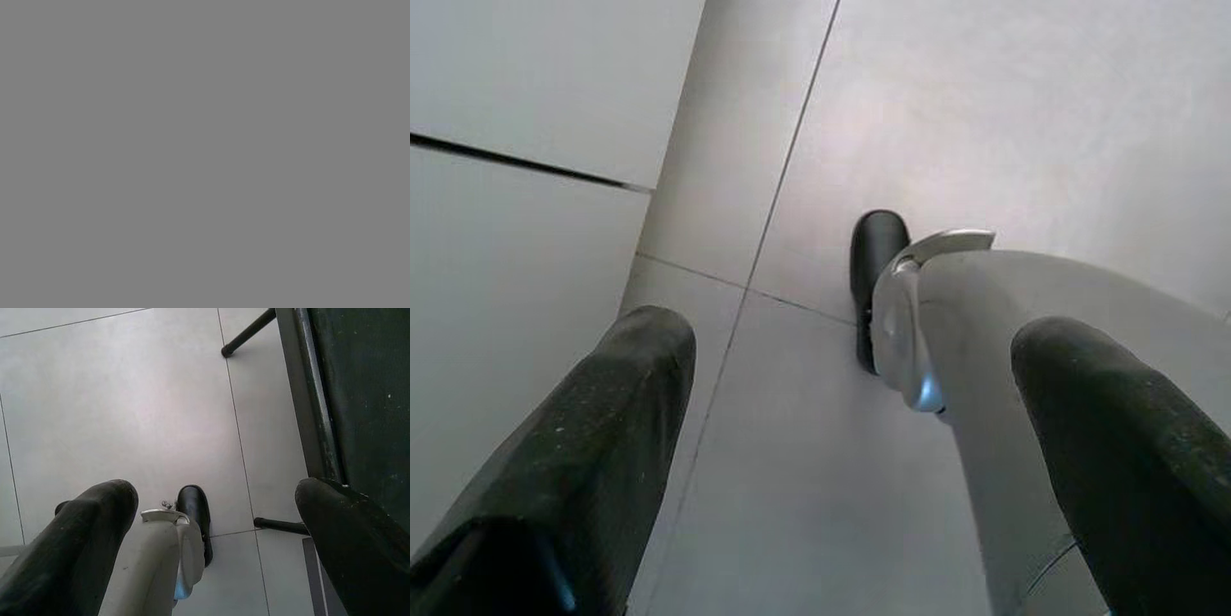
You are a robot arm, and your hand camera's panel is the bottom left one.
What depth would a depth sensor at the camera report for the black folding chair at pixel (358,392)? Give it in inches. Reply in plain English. 7.1 inches or so.
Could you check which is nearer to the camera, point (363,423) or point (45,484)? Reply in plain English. I'd say point (363,423).
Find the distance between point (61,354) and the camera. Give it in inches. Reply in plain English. It's about 24.7 inches away.
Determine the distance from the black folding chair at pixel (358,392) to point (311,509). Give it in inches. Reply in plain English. About 5.1 inches apart.
